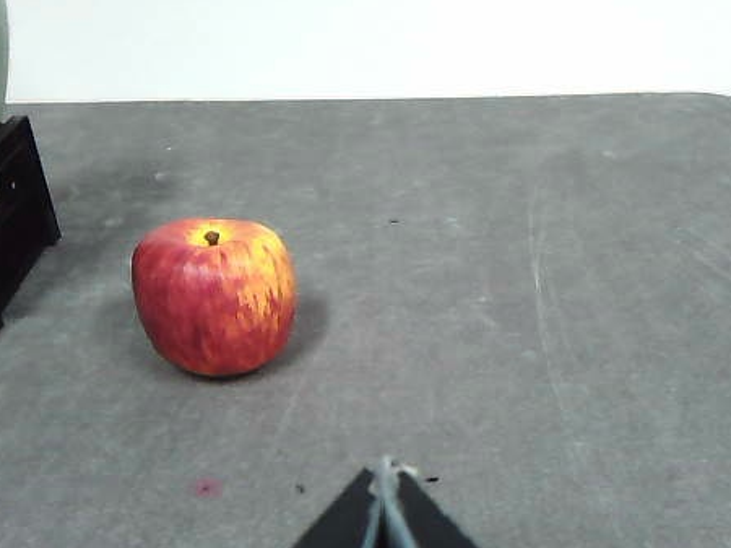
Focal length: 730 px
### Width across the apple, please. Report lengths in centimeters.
Looks like 7.1 cm.

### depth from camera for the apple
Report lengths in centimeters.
31.1 cm, roughly.

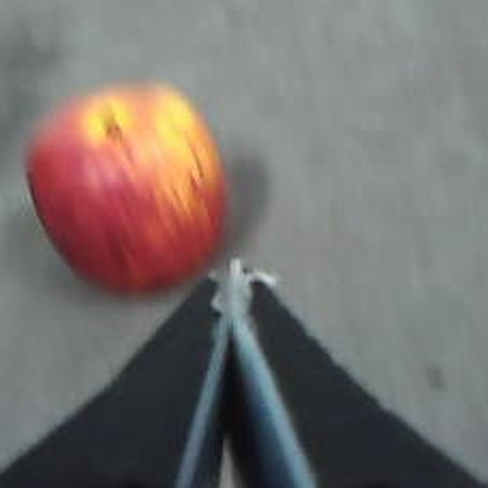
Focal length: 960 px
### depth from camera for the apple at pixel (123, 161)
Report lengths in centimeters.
34.5 cm, roughly.

